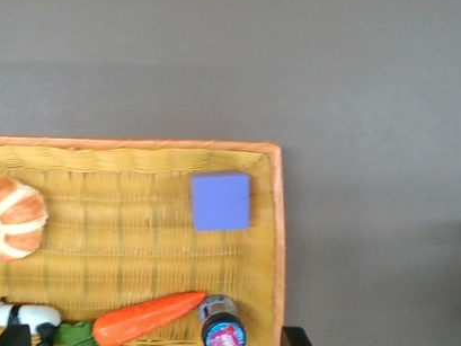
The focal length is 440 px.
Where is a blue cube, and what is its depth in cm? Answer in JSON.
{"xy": [220, 194], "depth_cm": 48.0}
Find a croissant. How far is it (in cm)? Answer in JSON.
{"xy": [15, 205], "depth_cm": 48.6}
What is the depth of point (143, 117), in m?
0.54
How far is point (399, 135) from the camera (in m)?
0.55
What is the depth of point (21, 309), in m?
0.52
